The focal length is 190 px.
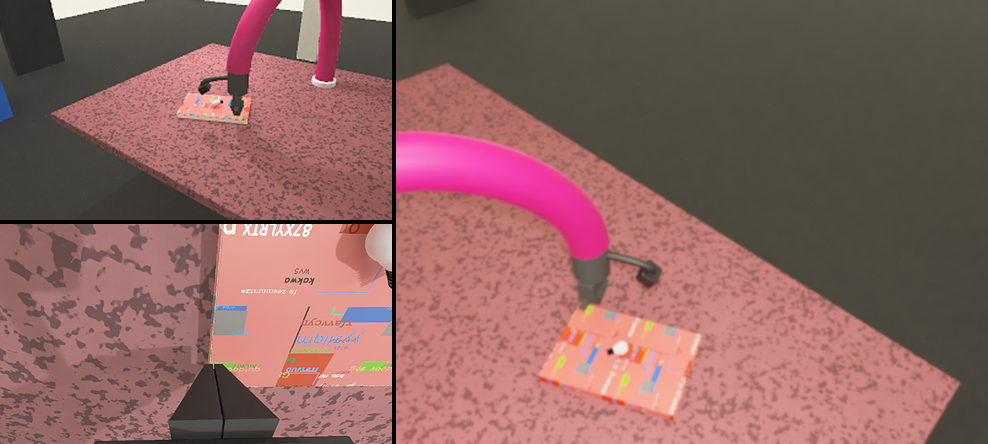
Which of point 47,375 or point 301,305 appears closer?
point 301,305

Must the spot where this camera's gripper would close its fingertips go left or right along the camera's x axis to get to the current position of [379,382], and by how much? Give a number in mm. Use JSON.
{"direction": "right", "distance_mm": 139}

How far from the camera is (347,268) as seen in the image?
98 millimetres

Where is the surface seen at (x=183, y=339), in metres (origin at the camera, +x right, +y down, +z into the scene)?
(-0.009, 0.004, 0.142)

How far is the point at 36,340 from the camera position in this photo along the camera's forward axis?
13.9 cm

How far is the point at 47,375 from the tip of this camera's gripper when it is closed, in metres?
0.144

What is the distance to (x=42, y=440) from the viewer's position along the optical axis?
0.226 m

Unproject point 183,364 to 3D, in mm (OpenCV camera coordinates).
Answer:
(-11, 26, 158)

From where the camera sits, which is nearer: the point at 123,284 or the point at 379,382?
the point at 123,284

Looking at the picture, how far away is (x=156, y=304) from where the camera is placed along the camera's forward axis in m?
0.125

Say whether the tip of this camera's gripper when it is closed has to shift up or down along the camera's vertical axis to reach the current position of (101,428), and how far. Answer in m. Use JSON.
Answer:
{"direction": "down", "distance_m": 0.082}

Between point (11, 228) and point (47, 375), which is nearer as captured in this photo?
point (11, 228)

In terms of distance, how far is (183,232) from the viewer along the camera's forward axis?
100mm

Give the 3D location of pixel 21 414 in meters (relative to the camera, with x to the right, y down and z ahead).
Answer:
(-0.179, 0.082, 0.193)

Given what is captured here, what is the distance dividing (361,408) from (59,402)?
0.313m

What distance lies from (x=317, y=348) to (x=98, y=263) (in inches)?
5.94

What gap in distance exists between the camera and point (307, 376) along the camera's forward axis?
0.484 ft

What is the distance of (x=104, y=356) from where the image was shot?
0.493ft

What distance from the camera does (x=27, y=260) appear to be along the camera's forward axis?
0.106 metres

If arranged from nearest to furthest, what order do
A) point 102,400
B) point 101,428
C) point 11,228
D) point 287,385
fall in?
point 11,228 → point 287,385 → point 102,400 → point 101,428

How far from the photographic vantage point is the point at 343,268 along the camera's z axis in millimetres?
98

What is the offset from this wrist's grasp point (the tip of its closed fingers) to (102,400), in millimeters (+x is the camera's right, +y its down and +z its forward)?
(-102, 40, 64)

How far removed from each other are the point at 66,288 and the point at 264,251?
0.116 m

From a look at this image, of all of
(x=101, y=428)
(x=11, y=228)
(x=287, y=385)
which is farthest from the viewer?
(x=101, y=428)

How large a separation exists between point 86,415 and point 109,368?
82 millimetres

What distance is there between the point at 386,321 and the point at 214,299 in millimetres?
109
